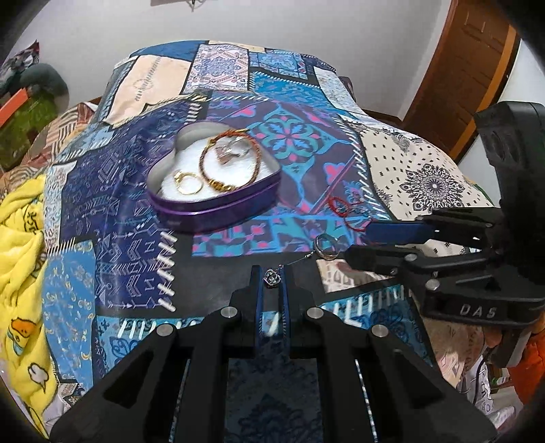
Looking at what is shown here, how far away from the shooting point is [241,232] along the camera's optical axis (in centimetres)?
14.9

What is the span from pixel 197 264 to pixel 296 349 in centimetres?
8.8

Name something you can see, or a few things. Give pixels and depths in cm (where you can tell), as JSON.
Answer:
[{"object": "red-and-gold bracelet", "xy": [232, 164]}, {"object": "bed", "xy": [426, 170], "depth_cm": 24.8}, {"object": "silver ring", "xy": [326, 247]}, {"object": "purple heart-shaped tin", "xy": [218, 201], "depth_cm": 12.9}, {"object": "small silver charm", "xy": [271, 277], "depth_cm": 12.4}, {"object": "thin chain", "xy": [307, 256]}]

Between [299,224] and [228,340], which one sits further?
[299,224]

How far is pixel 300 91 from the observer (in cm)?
50.0

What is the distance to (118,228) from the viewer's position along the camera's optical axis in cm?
13.5

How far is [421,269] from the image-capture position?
8.1cm

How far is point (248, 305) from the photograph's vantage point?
0.276ft

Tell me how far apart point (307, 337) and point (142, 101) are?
503 millimetres

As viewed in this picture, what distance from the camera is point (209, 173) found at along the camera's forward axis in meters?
0.151

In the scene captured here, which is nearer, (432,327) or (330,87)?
(432,327)

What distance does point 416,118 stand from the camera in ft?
5.000

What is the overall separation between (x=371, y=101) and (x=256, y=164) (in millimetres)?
2012

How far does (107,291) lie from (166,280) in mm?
56

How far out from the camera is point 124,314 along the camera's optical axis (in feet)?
0.352

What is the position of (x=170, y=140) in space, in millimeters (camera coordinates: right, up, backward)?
(-105, 81, -186)

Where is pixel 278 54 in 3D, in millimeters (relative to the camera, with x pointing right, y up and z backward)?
(18, 571, -558)

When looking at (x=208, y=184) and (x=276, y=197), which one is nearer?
(x=208, y=184)
